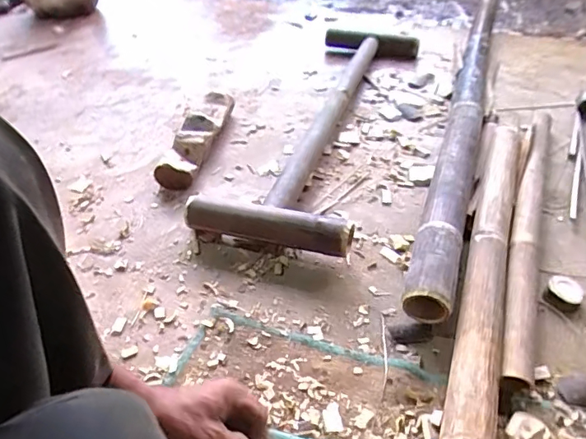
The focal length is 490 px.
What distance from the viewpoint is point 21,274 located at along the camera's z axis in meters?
0.23

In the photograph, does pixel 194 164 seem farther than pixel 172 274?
Yes

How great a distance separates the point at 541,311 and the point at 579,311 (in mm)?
47

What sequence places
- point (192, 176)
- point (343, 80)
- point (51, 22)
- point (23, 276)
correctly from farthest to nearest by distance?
point (51, 22) > point (343, 80) > point (192, 176) > point (23, 276)

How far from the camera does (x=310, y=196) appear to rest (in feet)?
2.78

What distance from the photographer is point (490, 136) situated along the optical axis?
0.94 metres

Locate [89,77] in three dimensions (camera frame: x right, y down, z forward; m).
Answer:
(-0.512, -0.357, 1.228)

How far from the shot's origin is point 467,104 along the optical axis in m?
0.95

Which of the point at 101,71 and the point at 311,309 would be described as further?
the point at 101,71

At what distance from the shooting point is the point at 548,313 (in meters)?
0.66

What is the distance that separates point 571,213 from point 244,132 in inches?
24.39

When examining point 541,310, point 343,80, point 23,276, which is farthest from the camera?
point 343,80

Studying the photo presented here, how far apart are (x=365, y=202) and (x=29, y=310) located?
0.66 m

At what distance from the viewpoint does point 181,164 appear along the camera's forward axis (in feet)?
2.89

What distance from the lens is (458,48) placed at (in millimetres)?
1267

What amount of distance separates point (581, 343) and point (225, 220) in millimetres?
503

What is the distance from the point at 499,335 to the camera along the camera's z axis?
0.57 m

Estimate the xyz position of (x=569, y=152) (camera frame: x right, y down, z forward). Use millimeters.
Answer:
(520, -126, 920)

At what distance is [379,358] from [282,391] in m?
0.13

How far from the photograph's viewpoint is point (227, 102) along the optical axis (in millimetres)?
1015

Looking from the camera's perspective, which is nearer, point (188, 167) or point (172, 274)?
point (172, 274)

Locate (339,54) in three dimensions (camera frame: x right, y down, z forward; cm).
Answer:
(12.5, -44.4, 131.3)

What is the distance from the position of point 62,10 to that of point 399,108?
1.07 m
